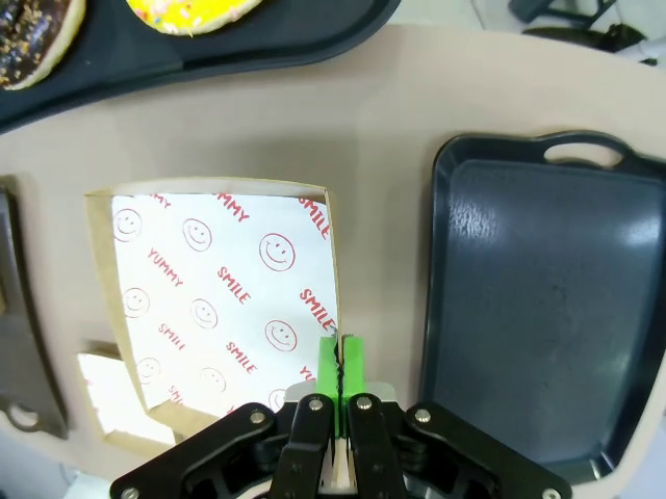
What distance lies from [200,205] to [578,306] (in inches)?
13.54

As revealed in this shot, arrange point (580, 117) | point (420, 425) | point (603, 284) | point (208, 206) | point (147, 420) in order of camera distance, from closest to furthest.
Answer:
point (420, 425) → point (208, 206) → point (580, 117) → point (603, 284) → point (147, 420)

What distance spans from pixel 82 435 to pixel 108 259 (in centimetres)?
46.3

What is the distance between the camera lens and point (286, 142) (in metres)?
0.315

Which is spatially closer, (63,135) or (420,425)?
(420,425)

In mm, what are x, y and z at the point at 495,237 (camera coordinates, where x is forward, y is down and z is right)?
(310, -18, 142)

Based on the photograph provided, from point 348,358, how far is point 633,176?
34.4 cm

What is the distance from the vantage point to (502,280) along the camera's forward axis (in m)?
0.317

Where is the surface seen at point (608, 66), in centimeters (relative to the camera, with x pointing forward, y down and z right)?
(26.0, -18.5, 26.5)

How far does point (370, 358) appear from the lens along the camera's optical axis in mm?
356

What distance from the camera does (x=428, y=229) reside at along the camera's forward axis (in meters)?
0.320

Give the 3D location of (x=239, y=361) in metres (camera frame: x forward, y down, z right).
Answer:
(0.179, 0.051, -0.046)

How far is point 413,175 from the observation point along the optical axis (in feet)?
1.018

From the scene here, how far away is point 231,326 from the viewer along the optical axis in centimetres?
17.4

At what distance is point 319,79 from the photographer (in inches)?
11.74

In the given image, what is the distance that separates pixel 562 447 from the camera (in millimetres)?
358

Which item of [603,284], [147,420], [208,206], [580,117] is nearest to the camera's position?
[208,206]

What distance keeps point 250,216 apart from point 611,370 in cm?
41.1

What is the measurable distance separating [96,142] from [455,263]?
379mm

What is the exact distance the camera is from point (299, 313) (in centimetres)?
16.2

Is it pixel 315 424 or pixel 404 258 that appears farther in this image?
pixel 404 258

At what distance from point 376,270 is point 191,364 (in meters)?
0.191
